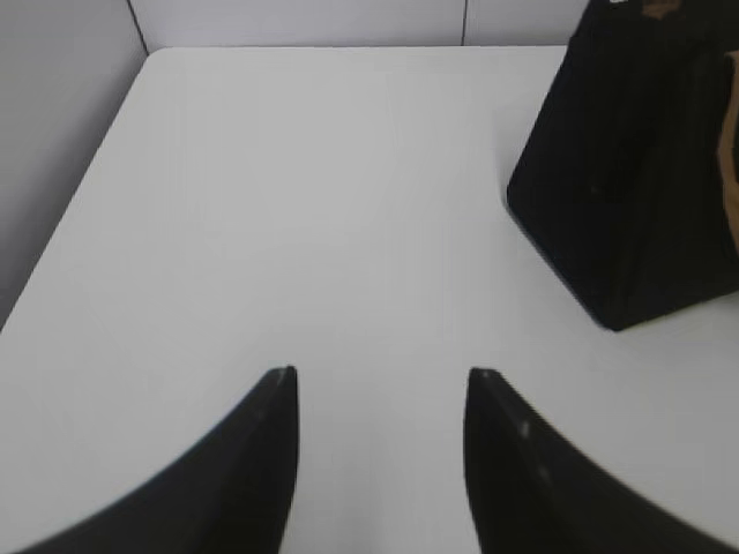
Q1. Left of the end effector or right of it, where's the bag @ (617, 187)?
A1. Looks like right.

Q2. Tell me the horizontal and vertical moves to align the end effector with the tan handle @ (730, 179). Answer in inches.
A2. The move is 7.4 inches right and 0.1 inches up.

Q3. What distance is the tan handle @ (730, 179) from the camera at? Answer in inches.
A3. 12.0 inches or so.

